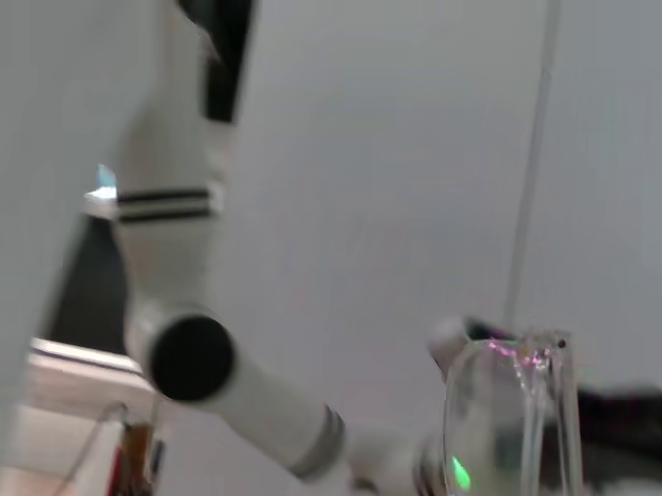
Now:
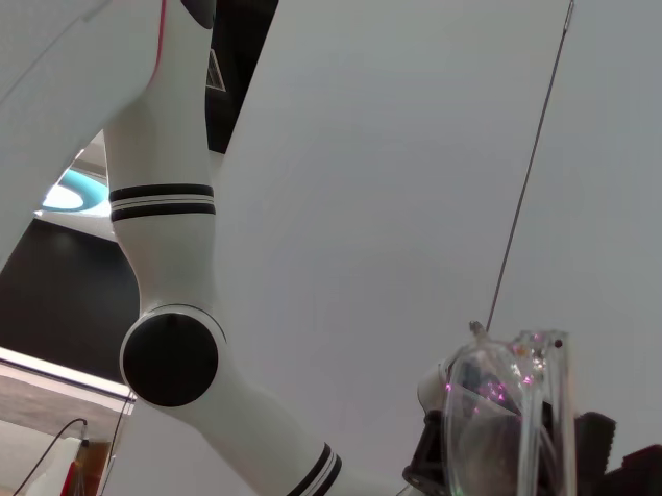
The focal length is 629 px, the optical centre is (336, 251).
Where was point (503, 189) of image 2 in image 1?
[514, 146]
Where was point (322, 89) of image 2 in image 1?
[324, 63]
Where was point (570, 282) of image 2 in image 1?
[590, 233]
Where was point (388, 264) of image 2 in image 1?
[406, 233]
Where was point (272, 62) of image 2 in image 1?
[271, 41]
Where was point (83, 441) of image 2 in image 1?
[125, 424]
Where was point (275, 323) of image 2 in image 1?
[302, 302]
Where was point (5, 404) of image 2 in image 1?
[44, 394]
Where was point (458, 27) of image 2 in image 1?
out of view
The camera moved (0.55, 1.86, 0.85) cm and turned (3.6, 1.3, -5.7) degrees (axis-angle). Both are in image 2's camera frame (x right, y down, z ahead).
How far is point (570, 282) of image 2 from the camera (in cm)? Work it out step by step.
Match in image 1: (590, 233)
Lens distortion: small
Without the rotation = (590, 233) rotated by (-3.6, -1.3, 5.7) degrees = (572, 297)
Shift in y = 297 - 282 = 15 px
Pixels from centre = 297 - 251 = 46 px
Depth = (focal length * move down - pixels from centre * move ahead) / shift = (629 * 1.86 - 46 * 0.85) / 15 = (1169.94 - 39.1) / 15 = 1130.84 / 15 = 75.4 cm
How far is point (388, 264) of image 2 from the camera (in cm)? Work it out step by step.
Match in image 1: (406, 233)
Lens distortion: small
Without the rotation = (406, 233) rotated by (-3.6, -1.3, 5.7) degrees = (391, 279)
Shift in y = 279 - 264 = 15 px
Pixels from centre = 279 - 251 = 28 px
Depth = (focal length * move down - pixels from centre * move ahead) / shift = (629 * 1.86 - 28 * 0.85) / 15 = (1169.94 - 23.8) / 15 = 1146.14 / 15 = 76.4 cm
